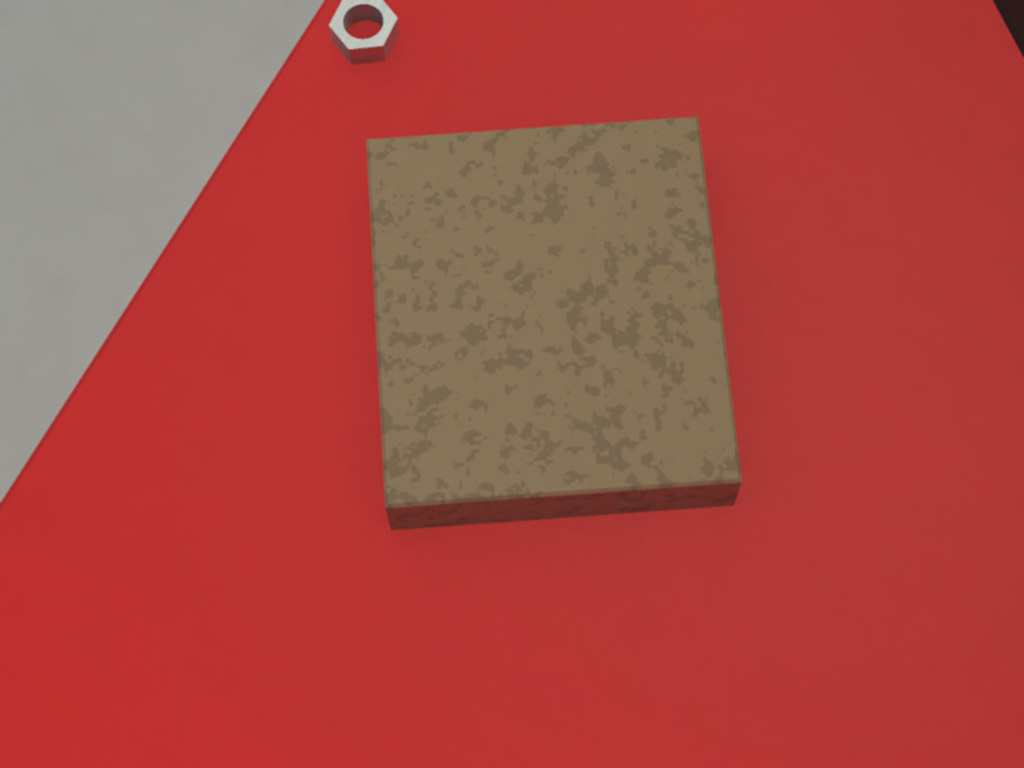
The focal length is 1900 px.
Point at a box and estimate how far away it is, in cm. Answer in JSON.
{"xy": [548, 325], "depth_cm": 46.7}
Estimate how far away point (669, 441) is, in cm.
45.7
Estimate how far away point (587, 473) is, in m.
0.454
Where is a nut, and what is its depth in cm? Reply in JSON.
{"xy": [369, 46], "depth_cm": 50.9}
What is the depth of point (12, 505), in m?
0.474
